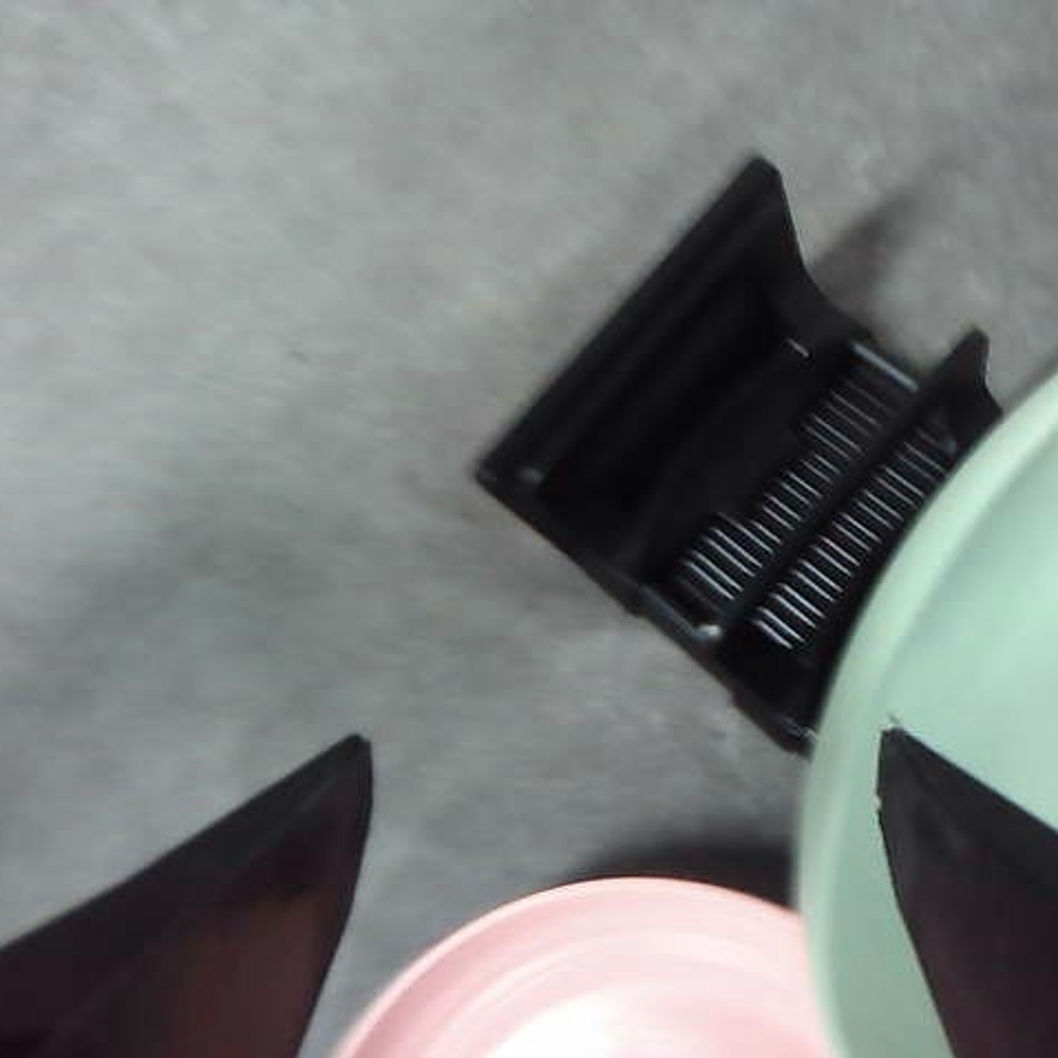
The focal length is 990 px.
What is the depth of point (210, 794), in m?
0.34
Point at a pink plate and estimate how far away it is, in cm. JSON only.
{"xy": [604, 972], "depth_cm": 27.8}
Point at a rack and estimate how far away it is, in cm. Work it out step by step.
Position in the image: (714, 464)
Opposite edges: (636, 612), (874, 339)
Apparent size = √((874 - 636)² + (612 - 339)²) = 362 px
True size ≈ 11.2 cm
Distance = focal length · true size / apparent size = 990 · 11.2 / 362 = 30.6 cm
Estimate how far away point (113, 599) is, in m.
0.37
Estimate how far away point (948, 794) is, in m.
0.10
